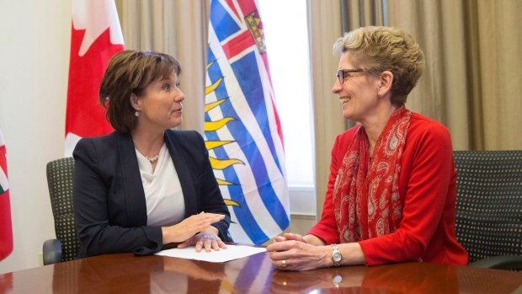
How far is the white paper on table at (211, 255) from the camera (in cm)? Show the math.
Edge pixels: (155, 254), (265, 249)
True size ~ 35.7 cm
Size in pixels = sqrt((265 - 155)**2 + (254 - 249)**2) = 110 px
Focal length ~ 540 px
Distance = focal length * true size / size in pixels = 540 * 35.7 / 110 = 175.3 cm
